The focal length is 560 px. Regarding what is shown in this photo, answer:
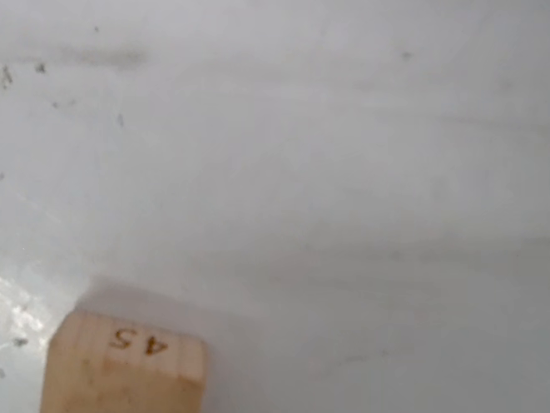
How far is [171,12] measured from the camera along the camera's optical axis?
0.087m

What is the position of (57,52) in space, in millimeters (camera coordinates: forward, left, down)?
(86, 35, -23)

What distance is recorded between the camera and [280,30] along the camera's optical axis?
0.089 m

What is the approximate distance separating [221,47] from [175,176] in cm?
2.0

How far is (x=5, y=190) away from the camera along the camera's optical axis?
8.8cm

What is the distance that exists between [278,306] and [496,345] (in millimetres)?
34

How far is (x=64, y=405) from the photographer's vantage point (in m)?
0.081

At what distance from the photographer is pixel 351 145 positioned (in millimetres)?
93

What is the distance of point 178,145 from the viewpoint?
0.295 ft

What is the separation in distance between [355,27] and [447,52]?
0.014 m

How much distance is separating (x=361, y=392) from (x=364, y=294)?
1.6cm

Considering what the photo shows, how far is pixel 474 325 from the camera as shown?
0.325ft

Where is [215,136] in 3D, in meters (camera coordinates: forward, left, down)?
(0.090, 0.010, -0.010)

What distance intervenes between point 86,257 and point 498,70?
0.223 ft

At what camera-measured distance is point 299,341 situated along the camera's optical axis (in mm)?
97

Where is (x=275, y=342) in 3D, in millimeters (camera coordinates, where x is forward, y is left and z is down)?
(97, 1, 22)

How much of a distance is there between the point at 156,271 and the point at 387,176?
3.9 cm

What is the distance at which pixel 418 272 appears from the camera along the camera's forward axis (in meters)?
0.097
